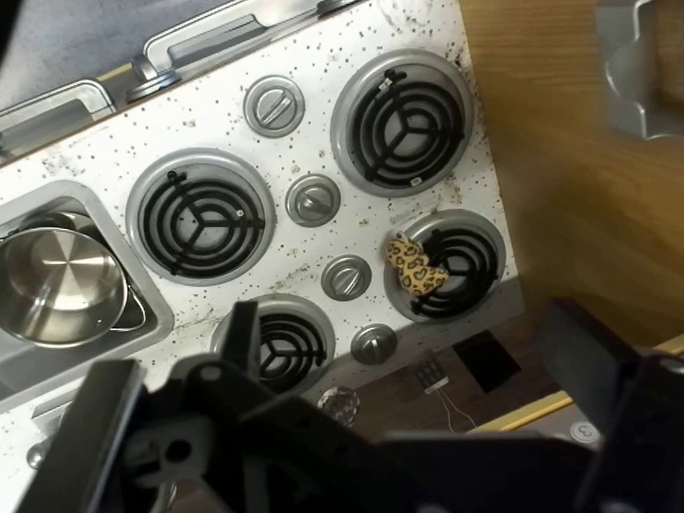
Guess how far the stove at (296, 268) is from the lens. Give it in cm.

52.8 centimetres.

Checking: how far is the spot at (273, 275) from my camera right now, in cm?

52.5 centimetres.

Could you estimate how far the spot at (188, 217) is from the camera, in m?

0.472 metres.

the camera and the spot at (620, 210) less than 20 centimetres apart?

No.

